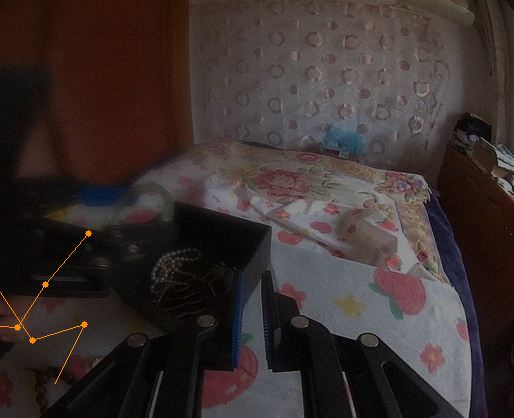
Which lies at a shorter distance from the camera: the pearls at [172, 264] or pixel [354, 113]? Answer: pearls at [172, 264]
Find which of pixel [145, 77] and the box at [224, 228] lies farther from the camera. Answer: pixel [145, 77]
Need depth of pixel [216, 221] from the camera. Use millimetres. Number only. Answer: 243
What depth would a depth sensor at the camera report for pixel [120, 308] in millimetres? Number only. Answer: 194
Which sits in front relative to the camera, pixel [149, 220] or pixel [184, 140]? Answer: pixel [149, 220]
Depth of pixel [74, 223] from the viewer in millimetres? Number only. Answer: 321
